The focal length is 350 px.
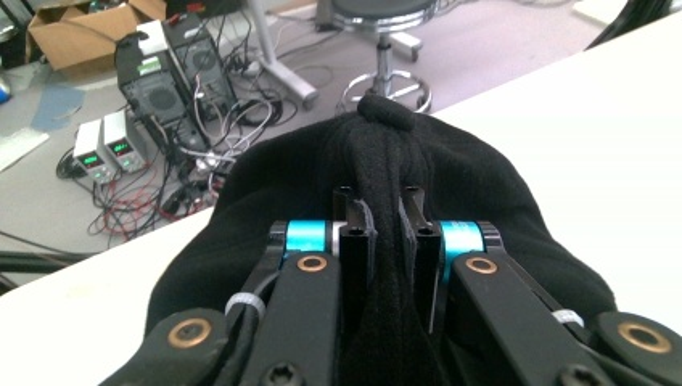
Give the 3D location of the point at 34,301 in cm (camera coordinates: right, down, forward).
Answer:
(-24.5, 8.7, 27.7)

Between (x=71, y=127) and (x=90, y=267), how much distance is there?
1.705 m

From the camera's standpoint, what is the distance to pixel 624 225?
24.3 cm

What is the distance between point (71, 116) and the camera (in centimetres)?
166.8

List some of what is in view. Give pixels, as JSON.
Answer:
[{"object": "black hat", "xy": [484, 171]}]

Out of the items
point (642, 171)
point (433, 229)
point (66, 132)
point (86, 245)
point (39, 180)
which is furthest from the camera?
point (66, 132)

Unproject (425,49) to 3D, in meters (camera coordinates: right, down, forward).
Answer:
(0.410, -0.702, 1.697)

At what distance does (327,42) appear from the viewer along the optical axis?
1.841 metres

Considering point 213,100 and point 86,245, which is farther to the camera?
point 213,100

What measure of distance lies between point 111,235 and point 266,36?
101.0 cm

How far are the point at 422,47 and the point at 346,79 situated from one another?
0.445 m

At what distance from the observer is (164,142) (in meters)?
1.212

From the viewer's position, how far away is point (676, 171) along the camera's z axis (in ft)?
0.883

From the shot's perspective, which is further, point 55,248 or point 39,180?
point 39,180

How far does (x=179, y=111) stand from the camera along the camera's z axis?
121.6 centimetres

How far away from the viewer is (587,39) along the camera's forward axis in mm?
1591

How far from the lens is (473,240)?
8.4 centimetres

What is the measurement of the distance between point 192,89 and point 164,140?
226mm
